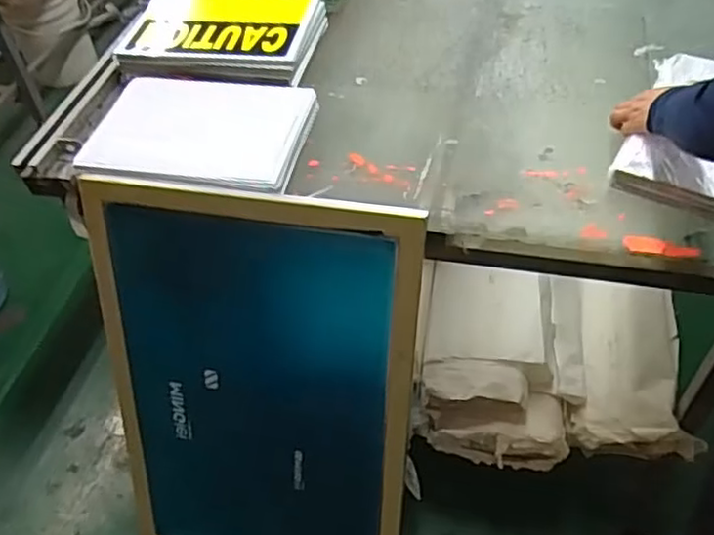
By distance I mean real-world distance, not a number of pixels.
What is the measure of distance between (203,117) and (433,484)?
0.955 metres

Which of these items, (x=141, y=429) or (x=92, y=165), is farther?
(x=141, y=429)

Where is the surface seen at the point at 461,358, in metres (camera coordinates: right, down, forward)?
(0.201, 0.177, 1.283)

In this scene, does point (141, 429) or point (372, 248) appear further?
point (141, 429)

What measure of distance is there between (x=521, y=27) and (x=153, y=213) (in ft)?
2.739

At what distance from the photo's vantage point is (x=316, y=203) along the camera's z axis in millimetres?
1026

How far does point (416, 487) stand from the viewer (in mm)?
1361

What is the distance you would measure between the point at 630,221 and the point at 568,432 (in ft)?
1.666

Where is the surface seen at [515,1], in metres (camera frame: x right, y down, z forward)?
(0.345, -0.582, 1.455)

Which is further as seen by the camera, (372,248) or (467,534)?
(467,534)

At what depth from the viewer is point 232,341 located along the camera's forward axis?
47.31 inches

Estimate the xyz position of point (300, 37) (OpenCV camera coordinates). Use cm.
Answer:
(-11.1, -44.5, 128.0)

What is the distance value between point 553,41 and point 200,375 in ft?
3.122

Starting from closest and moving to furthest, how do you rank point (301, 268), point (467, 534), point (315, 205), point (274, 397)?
1. point (315, 205)
2. point (301, 268)
3. point (274, 397)
4. point (467, 534)

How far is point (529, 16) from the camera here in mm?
1405

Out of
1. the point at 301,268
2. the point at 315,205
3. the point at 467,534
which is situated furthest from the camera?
the point at 467,534

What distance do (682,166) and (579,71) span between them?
344 mm

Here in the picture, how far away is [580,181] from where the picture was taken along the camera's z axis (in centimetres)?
104.9

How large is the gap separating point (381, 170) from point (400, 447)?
49.2 centimetres

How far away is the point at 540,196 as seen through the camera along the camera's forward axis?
1.036 metres

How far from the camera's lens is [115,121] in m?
1.194

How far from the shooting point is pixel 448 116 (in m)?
1.189

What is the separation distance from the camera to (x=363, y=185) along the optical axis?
1.073 meters
